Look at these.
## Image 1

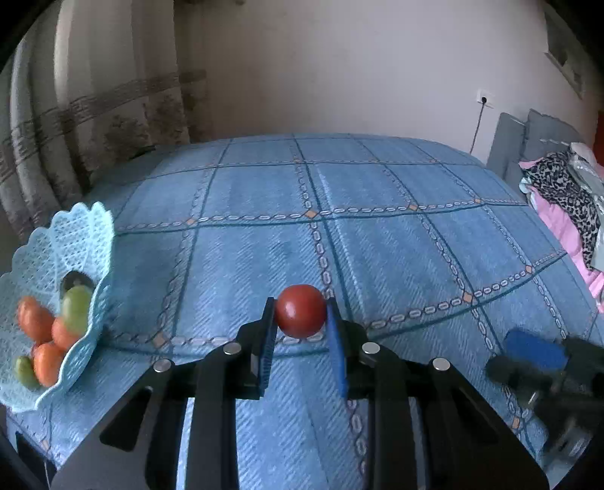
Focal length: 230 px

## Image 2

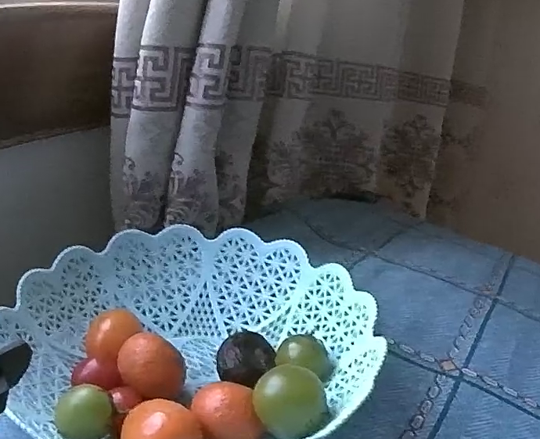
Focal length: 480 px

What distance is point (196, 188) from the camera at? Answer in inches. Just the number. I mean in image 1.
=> 10.5
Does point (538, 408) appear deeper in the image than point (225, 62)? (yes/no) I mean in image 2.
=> No.
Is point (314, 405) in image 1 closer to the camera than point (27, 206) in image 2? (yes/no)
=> Yes.
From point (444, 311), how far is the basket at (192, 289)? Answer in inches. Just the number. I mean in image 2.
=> 7.8
